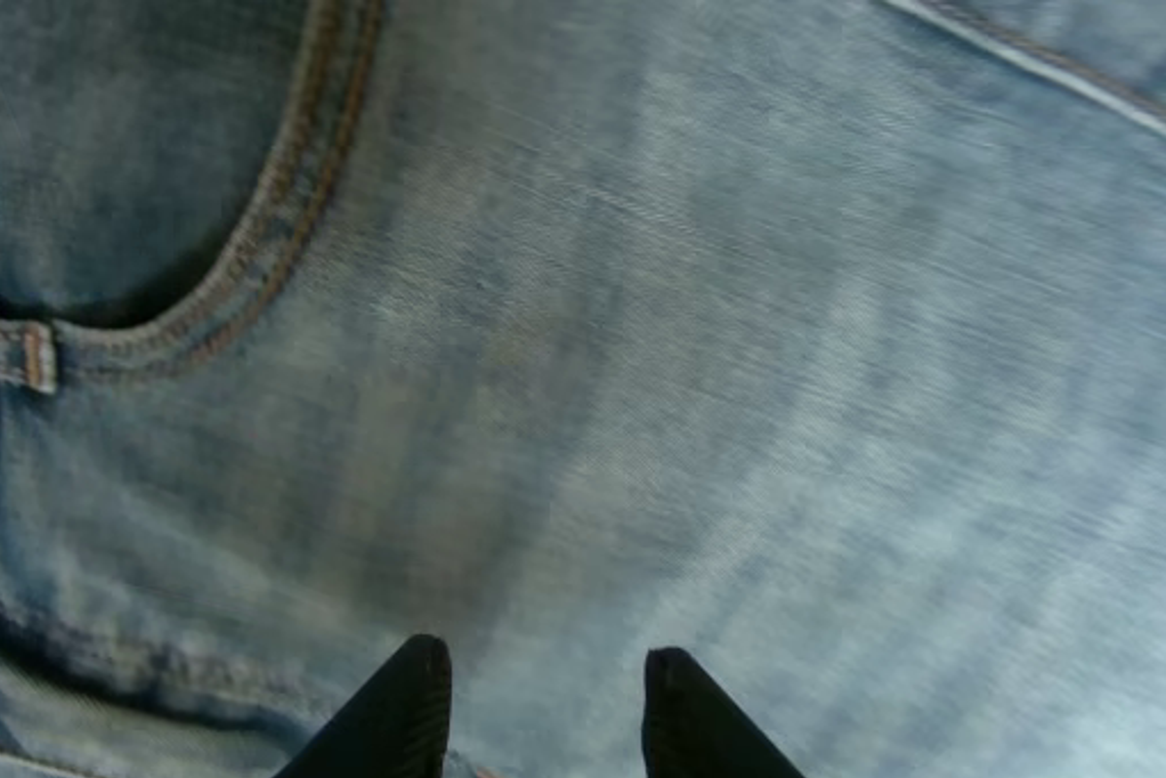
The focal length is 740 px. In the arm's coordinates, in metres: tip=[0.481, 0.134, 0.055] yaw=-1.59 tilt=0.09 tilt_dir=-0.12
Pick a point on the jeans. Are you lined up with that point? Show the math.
Jeans: pixel (567, 331)
Spot straight below the gripper: (545, 468)
Offset right in the picture ≈ 0.003 m
Offset up in the picture ≈ 0.029 m
Picture right, in the arm's axes = (cos(yaw), sin(yaw)) = (cos(-1.59), sin(-1.59)) = (-0.019, -1.000)
Picture up, in the arm's axes = (-sin(yaw), cos(yaw)) = (1.000, -0.019)
Move = offset right × picture right + offset up × picture up = 0.003 × (-0.019, -1.000) + 0.029 × (1.000, -0.019) = (0.029, -0.004) m
Target = tip + move = (0.481, 0.134) + (0.029, -0.004) = (0.510, 0.130) m
Distance to move = √(0.029² + (-0.004)²) = 0.029 m
Lined up (within 0.02 m)? 0.029 ≥ 0.02, so no
